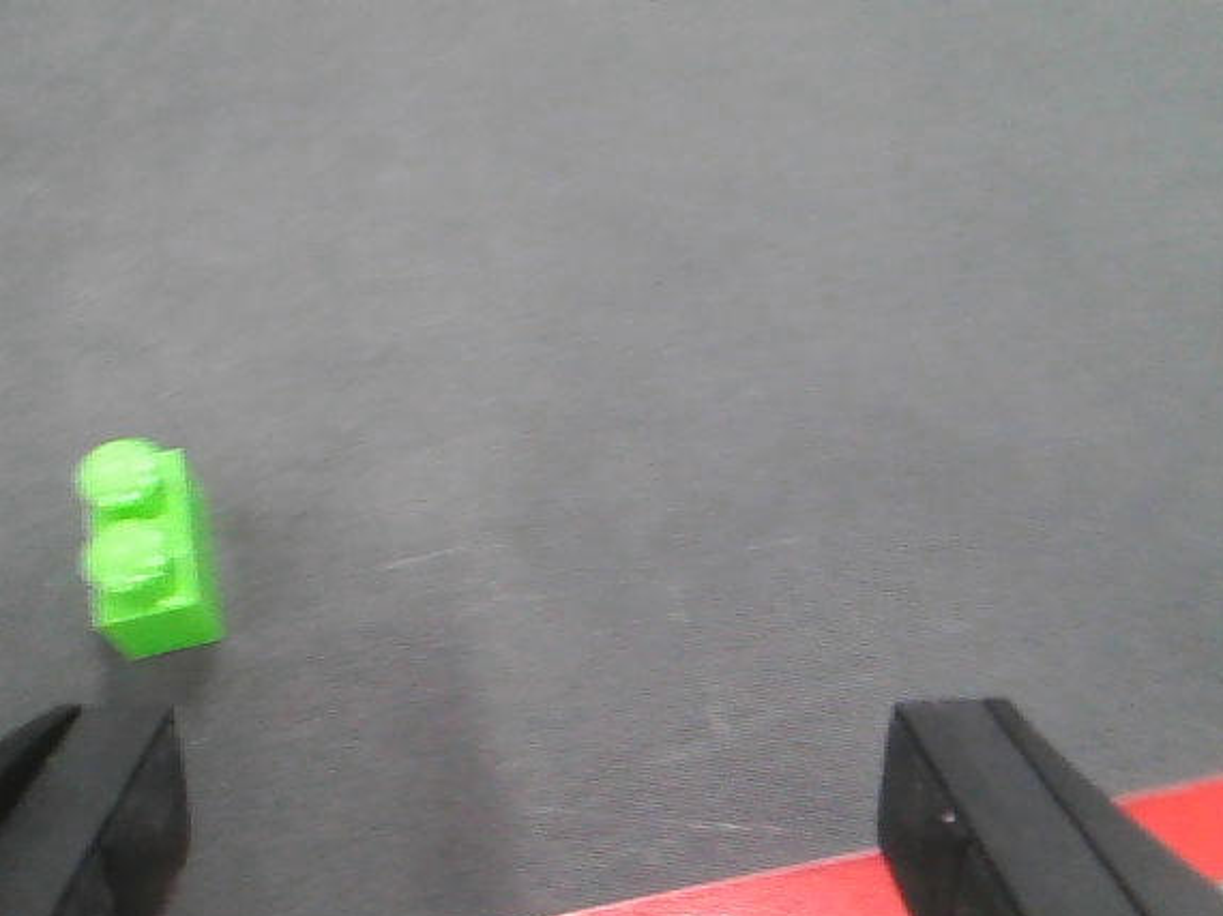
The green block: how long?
That's around 77 mm.
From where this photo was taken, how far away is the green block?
It's 347 mm away.
